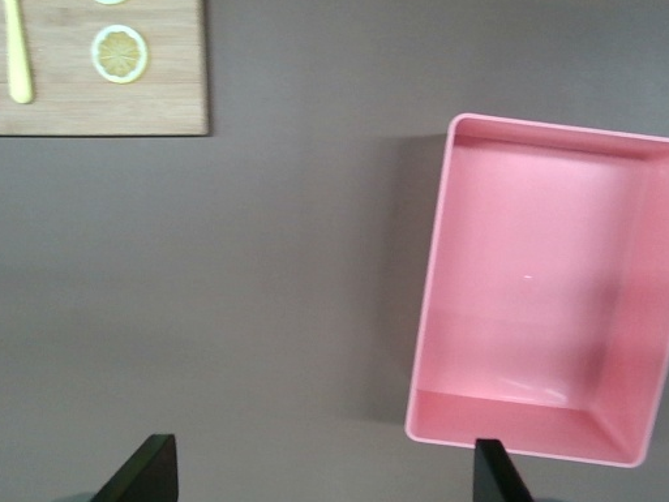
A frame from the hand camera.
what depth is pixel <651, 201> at 51.8 centimetres
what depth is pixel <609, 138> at 45.4 centimetres
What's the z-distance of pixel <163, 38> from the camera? 54.2 centimetres
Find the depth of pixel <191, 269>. 59.6 centimetres
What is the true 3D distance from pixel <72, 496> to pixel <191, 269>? 35.0 centimetres
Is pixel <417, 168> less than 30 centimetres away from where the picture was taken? No
